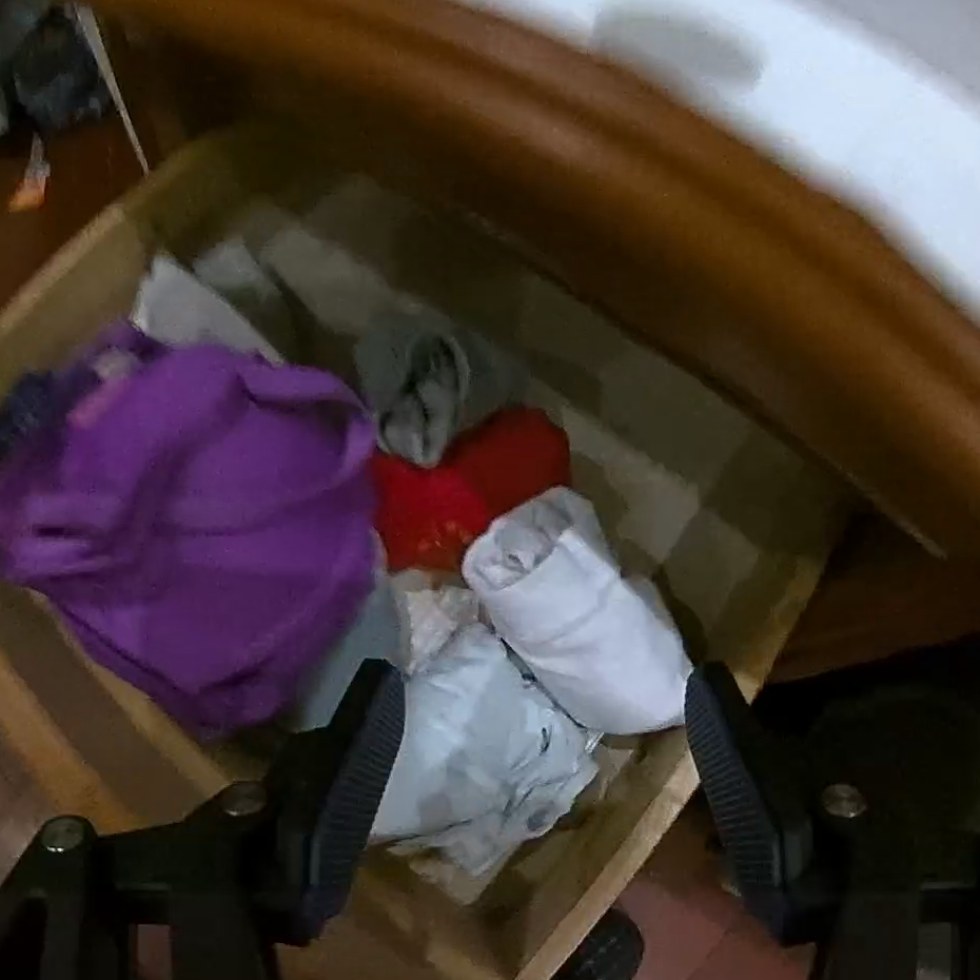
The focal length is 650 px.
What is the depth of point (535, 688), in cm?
23.6
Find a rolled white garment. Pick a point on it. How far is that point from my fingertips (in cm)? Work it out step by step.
Where the fingertips would meet: pixel (547, 676), depth ≈ 12.9 cm
Rolled white garment: pixel (581, 610), depth ≈ 21.3 cm
Ahead = object depth − fingertip depth = 21.3 − 12.9 = 8.4 cm
Right of the fingertips ≈ 1.2 cm
Down from the fingertips ≈ 0.1 cm
Total distance = √(ahead² + right² + down²) = √(8.4² + 1.2² + 0.1²) = 8.5 cm
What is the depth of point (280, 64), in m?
0.111
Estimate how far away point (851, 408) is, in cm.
10.0
